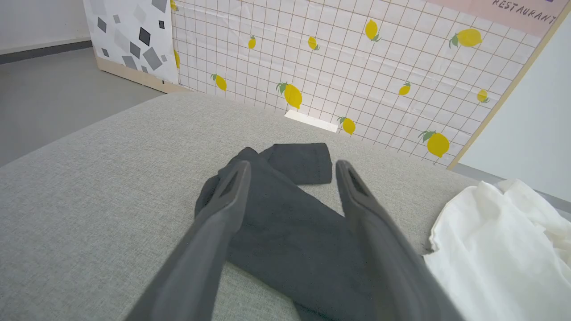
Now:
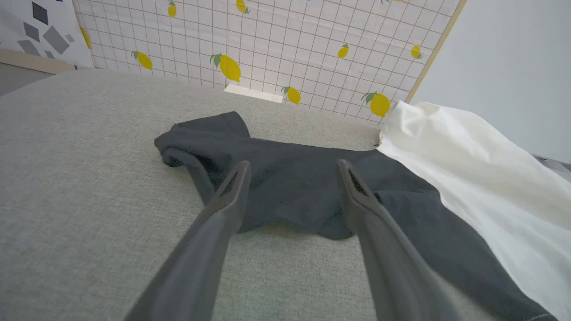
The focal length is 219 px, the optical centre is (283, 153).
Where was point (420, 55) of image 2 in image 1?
[486, 99]
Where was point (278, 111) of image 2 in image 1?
[350, 145]
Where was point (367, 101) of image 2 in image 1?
[425, 139]
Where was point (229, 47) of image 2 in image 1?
[295, 77]
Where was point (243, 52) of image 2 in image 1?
[307, 83]
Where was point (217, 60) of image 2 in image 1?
[282, 88]
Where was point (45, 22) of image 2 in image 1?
[147, 44]
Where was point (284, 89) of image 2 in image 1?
[340, 119]
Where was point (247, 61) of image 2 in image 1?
[309, 91]
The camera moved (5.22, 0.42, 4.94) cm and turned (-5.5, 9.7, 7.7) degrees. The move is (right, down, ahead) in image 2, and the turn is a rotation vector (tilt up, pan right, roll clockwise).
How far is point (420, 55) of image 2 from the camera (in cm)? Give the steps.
Match in image 1: (486, 99)
Lens distortion: too large to triangulate
Depth ≈ 73.6 cm
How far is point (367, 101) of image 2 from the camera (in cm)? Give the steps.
Match in image 1: (425, 139)
Lens distortion: small
Without the rotation = (425, 139) rotated by (5.5, -9.7, -7.7) degrees = (375, 105)
Parallax in x = 375 - 367 = 8 px, too small to triangulate
Depth ≈ 86.0 cm
